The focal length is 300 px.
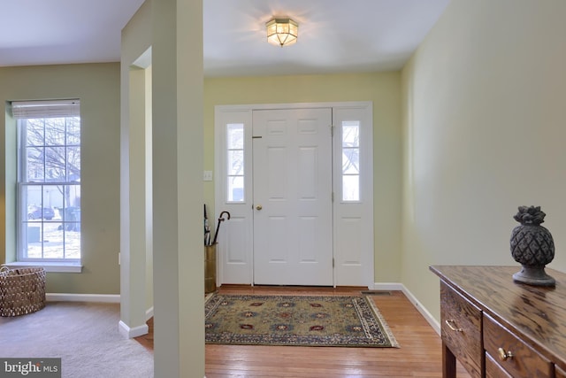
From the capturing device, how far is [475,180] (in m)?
1.81

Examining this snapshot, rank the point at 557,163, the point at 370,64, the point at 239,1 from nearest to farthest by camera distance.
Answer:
the point at 557,163, the point at 239,1, the point at 370,64

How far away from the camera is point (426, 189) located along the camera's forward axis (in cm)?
260

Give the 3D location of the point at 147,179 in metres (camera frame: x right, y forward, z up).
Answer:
(-1.11, 2.43, 0.08)

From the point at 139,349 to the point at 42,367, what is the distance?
572mm

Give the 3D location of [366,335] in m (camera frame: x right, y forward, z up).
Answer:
(0.66, 2.33, -1.15)

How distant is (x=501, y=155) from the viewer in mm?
1556

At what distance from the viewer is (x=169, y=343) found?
154 cm

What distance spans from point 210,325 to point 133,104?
6.30ft

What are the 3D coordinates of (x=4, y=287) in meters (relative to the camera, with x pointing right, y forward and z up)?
(-2.51, 2.67, -0.89)

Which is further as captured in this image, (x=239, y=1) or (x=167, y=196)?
(x=239, y=1)

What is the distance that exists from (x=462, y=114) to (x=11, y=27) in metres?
3.48

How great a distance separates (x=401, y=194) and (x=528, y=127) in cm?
204

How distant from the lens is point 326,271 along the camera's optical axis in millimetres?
3488

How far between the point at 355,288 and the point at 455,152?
2.01 m

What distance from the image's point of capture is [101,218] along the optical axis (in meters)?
3.06

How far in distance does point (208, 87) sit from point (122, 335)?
2.74 meters

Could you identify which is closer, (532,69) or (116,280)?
(532,69)

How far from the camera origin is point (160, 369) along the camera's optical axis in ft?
5.19

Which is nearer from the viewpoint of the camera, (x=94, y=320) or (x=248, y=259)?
(x=94, y=320)

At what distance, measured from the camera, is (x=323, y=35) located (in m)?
2.58

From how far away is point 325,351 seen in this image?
6.94 feet

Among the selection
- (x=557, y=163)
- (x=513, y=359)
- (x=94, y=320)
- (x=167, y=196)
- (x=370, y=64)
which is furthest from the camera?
(x=370, y=64)
